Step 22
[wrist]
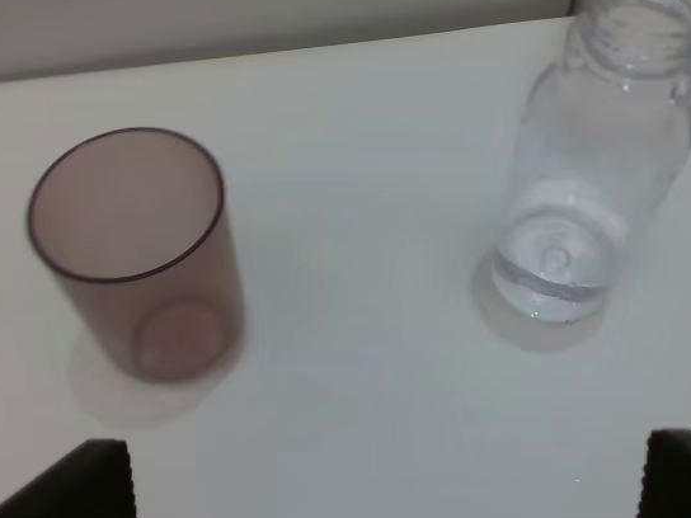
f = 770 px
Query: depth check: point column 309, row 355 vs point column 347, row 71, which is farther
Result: point column 347, row 71
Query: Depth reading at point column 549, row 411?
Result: ~12 in
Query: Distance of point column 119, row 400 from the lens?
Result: ~13 in
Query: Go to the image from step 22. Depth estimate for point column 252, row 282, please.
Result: ~14 in
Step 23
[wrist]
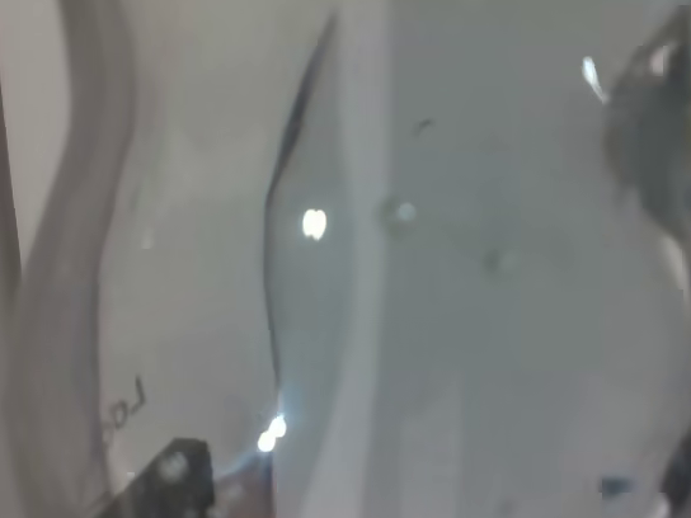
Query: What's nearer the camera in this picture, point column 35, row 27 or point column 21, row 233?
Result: point column 35, row 27
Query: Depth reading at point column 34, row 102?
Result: ~11 in
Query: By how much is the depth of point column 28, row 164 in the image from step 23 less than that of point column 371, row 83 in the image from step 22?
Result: 6 in
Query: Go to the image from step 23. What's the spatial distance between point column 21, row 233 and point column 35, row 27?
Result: ~3 in
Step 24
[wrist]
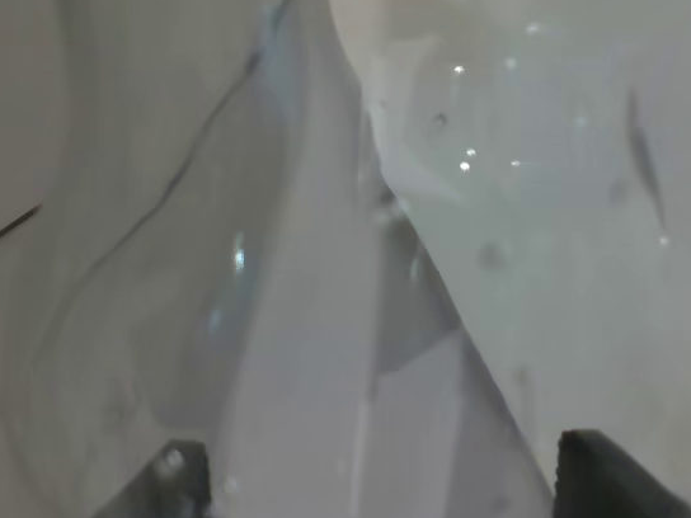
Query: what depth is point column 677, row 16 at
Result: ~7 in
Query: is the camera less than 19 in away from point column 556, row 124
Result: yes
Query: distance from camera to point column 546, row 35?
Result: ~8 in
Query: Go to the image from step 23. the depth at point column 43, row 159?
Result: ~11 in
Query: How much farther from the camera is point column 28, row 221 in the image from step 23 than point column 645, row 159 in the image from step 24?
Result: 4 in
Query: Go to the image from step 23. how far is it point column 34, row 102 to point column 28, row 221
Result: ~2 in
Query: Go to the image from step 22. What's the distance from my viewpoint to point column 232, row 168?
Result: ~16 in
